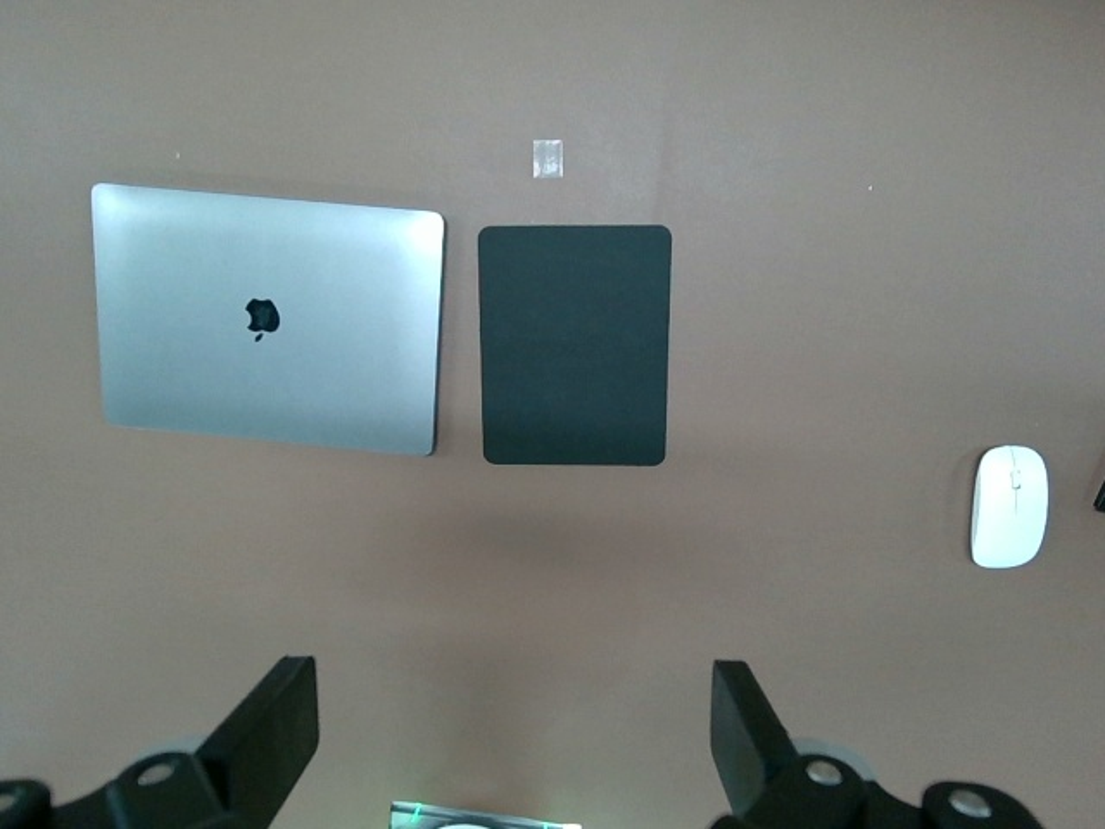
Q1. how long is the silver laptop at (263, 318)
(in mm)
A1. 301 mm

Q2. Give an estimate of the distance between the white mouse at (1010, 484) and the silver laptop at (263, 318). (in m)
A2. 0.662 m

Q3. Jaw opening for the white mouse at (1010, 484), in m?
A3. 0.061 m

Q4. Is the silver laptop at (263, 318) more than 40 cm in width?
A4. nope

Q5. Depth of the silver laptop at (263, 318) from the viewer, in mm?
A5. 579 mm

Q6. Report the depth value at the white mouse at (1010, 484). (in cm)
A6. 57.2 cm

